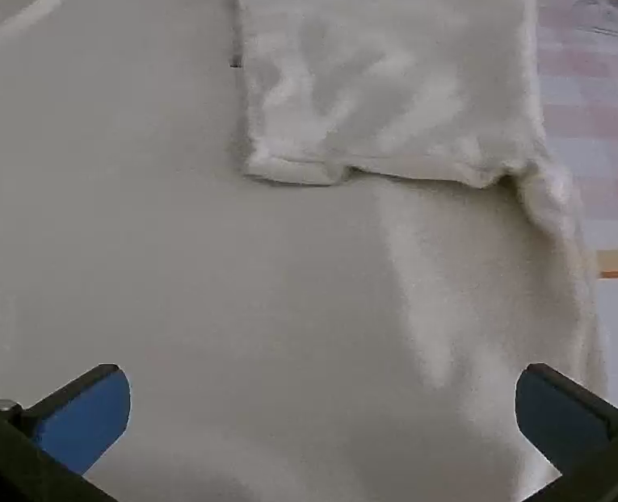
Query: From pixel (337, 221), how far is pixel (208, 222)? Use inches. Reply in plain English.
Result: Straight line: 2.1 inches.
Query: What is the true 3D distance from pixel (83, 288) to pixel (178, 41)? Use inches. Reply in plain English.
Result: approx 6.8 inches
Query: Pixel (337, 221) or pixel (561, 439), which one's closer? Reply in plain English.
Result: Pretty sure it's pixel (561, 439).
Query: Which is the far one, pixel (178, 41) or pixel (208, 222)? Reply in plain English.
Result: Pixel (178, 41) is farther.
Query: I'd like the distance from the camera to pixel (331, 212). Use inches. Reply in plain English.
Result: 9.7 inches from the camera.
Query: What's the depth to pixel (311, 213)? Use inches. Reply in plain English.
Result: Depth: 9.7 inches.
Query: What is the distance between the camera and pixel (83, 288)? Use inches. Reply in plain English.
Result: 9.1 inches, roughly.
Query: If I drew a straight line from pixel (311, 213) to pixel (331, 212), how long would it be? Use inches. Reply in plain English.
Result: It's about 0.3 inches.
